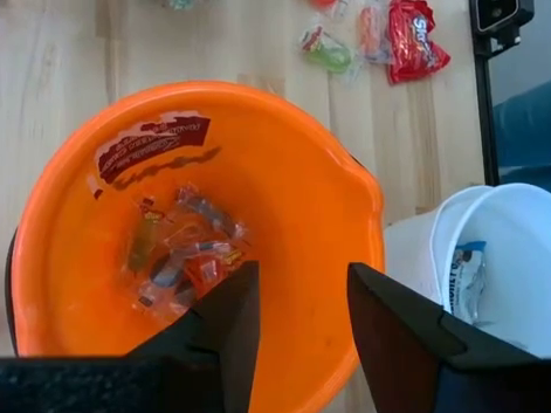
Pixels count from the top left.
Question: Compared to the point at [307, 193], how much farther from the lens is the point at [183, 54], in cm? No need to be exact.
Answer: ~8 cm

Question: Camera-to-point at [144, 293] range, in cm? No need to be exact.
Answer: ~25 cm

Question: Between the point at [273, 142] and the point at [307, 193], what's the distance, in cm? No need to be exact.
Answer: ~4 cm

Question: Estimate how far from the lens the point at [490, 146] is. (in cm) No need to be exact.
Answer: ~42 cm

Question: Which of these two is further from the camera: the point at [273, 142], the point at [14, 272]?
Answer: the point at [273, 142]

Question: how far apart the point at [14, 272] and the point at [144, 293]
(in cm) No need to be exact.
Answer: ~11 cm

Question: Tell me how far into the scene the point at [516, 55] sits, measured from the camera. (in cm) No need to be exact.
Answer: ~174 cm

